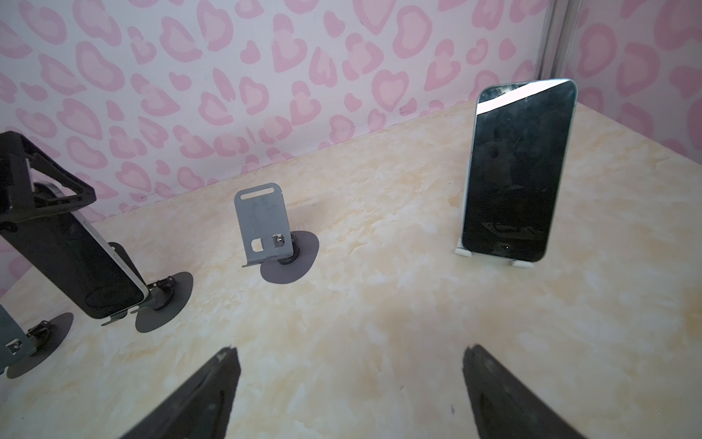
[request] Would the white stand at (523, 264) be too far for the gripper if its fingertips can move just 0.1 m? Return JSON.
[reply] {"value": true}
[request] Which way do you shift the gripper sideways to narrow the gap between it and the phone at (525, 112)? Return JSON.
[reply] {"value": "right"}
[request] To put the phone at the white stand at (523, 264), which way in the frame must it move? Answer with up or down. Return JSON.
[reply] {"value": "down"}
